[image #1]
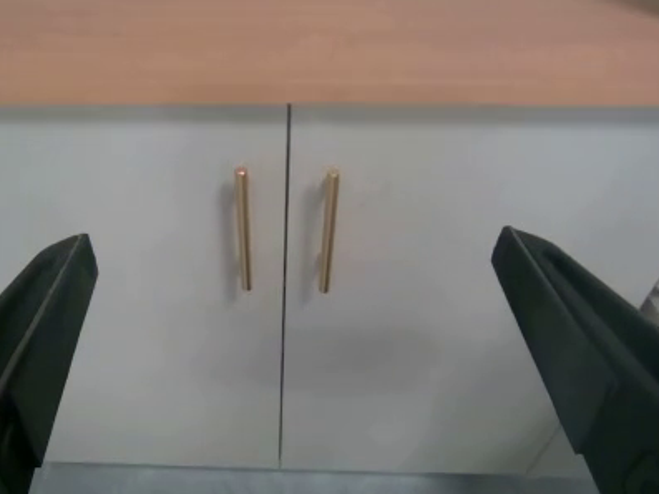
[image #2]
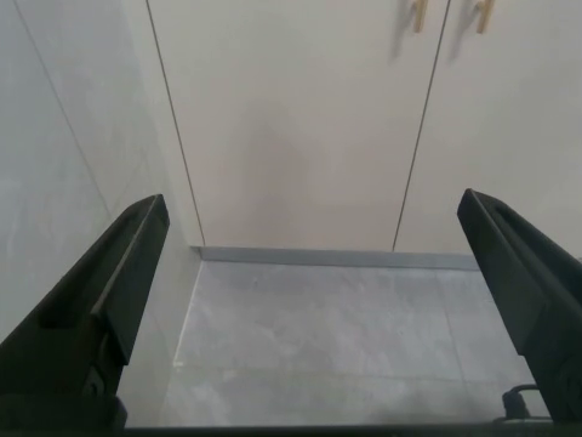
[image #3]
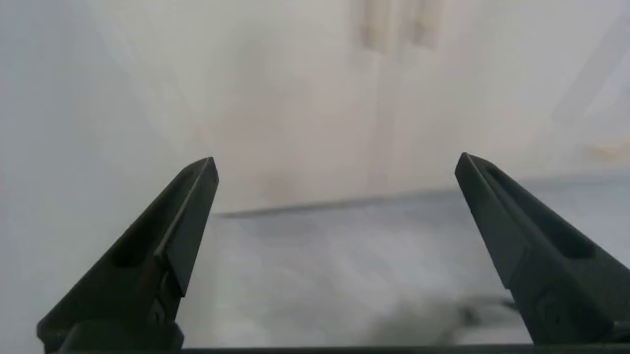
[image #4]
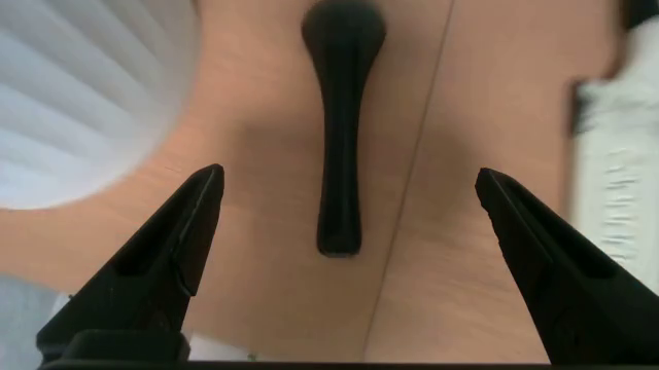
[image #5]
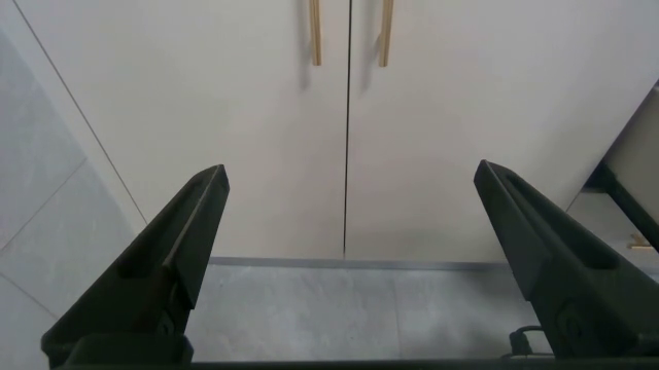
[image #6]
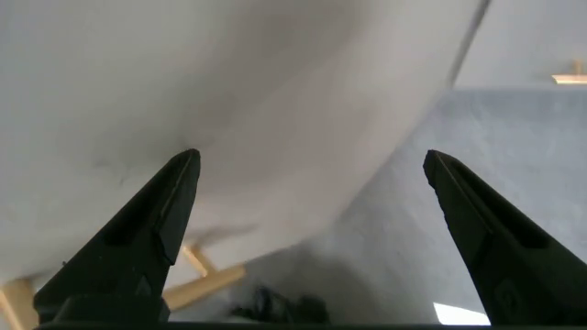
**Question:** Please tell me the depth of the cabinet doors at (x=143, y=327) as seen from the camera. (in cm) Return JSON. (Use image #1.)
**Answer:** {"estimate_cm": 60.9}

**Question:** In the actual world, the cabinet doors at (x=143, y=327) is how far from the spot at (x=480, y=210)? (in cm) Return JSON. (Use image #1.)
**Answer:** {"estimate_cm": 38.5}

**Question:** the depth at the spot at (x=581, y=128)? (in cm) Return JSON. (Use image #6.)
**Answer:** {"estimate_cm": 58.6}

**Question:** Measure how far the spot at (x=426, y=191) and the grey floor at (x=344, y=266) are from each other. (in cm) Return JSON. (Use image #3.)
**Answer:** {"estimate_cm": 28.9}

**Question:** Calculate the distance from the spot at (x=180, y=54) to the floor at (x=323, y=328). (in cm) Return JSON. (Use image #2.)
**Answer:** {"estimate_cm": 55.8}

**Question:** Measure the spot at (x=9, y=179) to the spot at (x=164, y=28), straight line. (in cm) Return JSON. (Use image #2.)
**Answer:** {"estimate_cm": 29.8}

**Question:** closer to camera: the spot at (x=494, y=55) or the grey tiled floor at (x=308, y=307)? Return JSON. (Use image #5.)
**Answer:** {"estimate": "spot at (x=494, y=55)"}

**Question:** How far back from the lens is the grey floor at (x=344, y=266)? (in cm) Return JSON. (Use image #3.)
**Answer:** {"estimate_cm": 85.3}

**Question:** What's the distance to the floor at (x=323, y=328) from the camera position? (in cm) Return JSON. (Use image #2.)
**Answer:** {"estimate_cm": 79.9}

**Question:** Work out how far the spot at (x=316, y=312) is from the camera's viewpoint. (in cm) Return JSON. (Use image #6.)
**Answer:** {"estimate_cm": 68.5}

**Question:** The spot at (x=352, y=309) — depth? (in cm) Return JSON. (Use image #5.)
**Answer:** {"estimate_cm": 72.6}

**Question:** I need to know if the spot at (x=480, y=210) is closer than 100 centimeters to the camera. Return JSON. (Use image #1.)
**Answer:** {"estimate": true}

